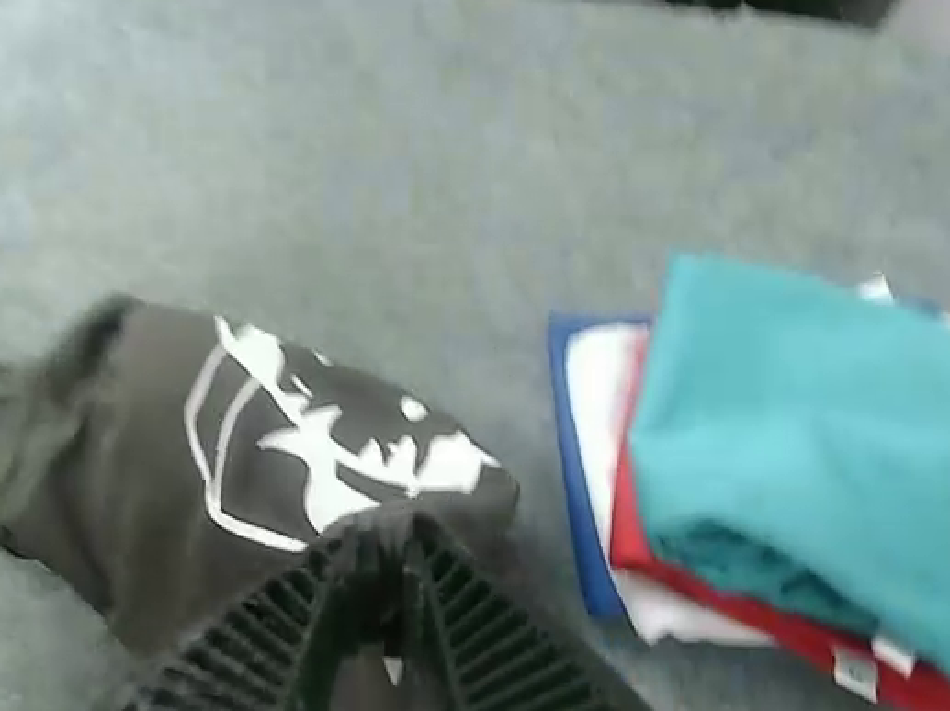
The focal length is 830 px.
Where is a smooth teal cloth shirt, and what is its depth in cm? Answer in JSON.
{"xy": [831, 447], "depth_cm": 28.0}
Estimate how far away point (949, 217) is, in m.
0.41
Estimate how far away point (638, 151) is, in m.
0.42
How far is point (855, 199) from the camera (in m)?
0.41
